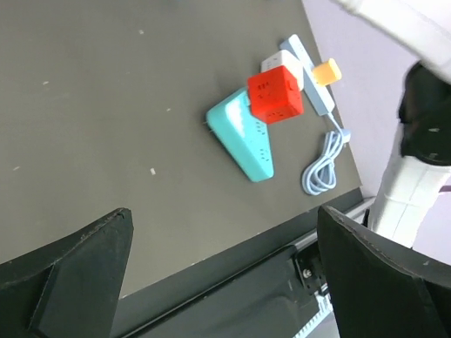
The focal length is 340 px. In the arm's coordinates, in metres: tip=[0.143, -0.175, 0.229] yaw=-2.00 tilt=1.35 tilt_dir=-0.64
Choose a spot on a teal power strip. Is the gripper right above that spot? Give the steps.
Teal power strip: at (243, 133)
Spot straight below the gripper: (54, 262)
Gap right in the picture ≈ 0.194 m
Gap up in the picture ≈ 0.183 m
Picture right, in the arm's axes = (cos(yaw), sin(yaw)) = (cos(-2.00), sin(-2.00)) = (-0.416, -0.909)
Picture up, in the arm's axes = (-sin(yaw), cos(yaw)) = (0.909, -0.416)
Move = gap right · picture right + gap up · picture up = 0.194 · (-0.416, -0.909) + 0.183 · (0.909, -0.416) = (0.086, -0.252) m
Target = tip + move = (0.143, -0.175) + (0.086, -0.252) = (0.229, -0.427) m
Length of the move = √(0.086² + (-0.252)²) = 0.266 m
Lined up (within 0.02 m)? 0.266 ≥ 0.02, so no
